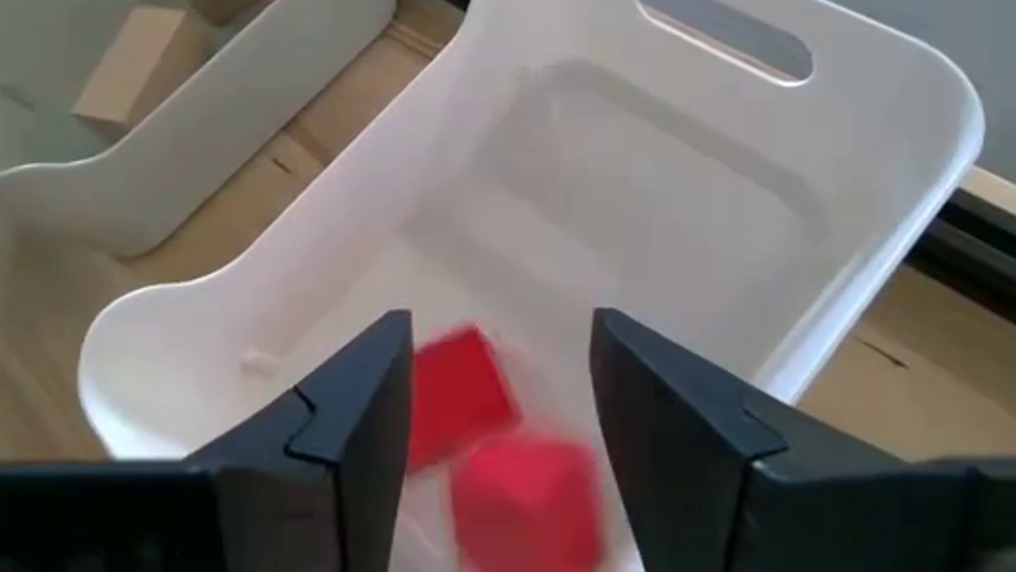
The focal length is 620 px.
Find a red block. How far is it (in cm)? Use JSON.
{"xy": [464, 409], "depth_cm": 18.8}
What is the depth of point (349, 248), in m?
0.227
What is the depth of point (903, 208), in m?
0.156
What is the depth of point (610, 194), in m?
0.234
